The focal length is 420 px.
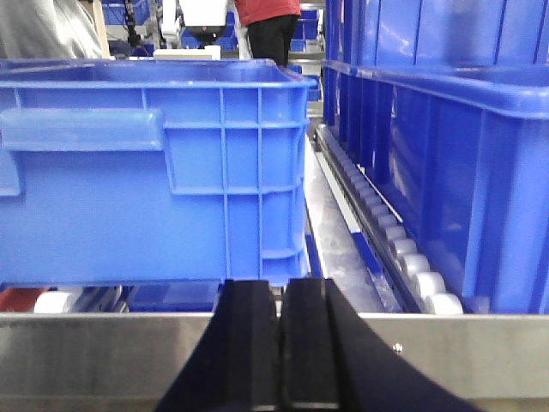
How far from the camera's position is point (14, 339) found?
0.902 feet

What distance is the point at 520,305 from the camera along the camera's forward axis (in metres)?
0.297

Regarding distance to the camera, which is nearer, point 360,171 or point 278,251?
point 278,251

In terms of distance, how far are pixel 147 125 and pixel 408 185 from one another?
29.9 cm

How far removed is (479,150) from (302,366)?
0.268 m

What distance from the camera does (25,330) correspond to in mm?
274

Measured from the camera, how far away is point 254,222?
0.324m

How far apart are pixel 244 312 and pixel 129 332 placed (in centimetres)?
20.4

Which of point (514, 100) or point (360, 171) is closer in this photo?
point (514, 100)

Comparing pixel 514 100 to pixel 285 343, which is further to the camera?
pixel 514 100

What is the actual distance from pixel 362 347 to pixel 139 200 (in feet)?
0.851

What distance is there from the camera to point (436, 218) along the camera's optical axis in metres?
0.386

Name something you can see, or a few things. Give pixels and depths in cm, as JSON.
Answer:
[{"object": "roller track", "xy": [386, 232], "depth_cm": 46.8}, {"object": "blue bin", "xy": [129, 196], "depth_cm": 31.1}]

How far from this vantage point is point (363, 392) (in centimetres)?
6.7

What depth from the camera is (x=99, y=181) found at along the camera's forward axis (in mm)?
305

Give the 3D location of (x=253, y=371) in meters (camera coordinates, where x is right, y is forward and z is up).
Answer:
(-0.003, 0.075, -0.032)

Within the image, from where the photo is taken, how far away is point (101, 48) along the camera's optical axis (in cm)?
136.2

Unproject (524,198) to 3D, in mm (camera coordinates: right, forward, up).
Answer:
(161, 273, -4)
